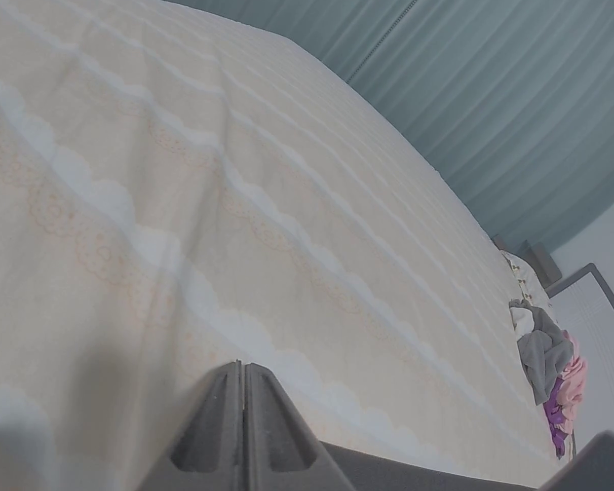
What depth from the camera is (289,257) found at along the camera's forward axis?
0.146 metres

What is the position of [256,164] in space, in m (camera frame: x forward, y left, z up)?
(0.175, 0.034, 0.056)

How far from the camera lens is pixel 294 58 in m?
0.645

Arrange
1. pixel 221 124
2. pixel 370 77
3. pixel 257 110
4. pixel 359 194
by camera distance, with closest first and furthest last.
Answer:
pixel 221 124 → pixel 257 110 → pixel 359 194 → pixel 370 77

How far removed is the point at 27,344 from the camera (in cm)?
4.5

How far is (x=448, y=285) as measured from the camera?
0.316 meters

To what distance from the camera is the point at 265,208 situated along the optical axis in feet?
0.511

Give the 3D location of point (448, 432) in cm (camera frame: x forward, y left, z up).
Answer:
(16.2, -10.9, -13.3)

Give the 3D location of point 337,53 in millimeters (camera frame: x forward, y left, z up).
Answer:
(1202, -206, 991)

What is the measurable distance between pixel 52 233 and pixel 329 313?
0.440 ft

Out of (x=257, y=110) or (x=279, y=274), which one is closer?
(x=279, y=274)

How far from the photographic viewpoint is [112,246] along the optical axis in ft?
0.261

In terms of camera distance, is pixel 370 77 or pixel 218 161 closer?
pixel 218 161

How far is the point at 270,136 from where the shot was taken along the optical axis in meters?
0.215

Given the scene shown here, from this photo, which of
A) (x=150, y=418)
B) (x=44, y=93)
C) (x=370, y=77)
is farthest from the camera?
(x=370, y=77)

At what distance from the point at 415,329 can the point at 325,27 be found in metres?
1.510

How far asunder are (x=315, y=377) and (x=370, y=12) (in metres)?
1.576

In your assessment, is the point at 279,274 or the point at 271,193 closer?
the point at 279,274

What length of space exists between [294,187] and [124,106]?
127mm

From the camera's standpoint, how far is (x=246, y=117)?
0.208 m

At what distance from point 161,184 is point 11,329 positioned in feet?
0.287

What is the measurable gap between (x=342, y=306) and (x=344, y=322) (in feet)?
0.033

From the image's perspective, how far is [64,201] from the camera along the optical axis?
7.2cm
